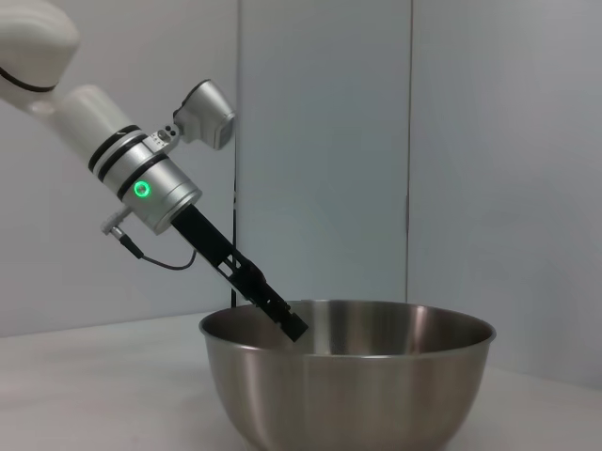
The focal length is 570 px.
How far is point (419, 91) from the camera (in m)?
0.74
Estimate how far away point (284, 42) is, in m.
0.94
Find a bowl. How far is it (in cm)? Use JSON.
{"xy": [381, 376], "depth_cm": 32.7}
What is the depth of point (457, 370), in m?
0.34
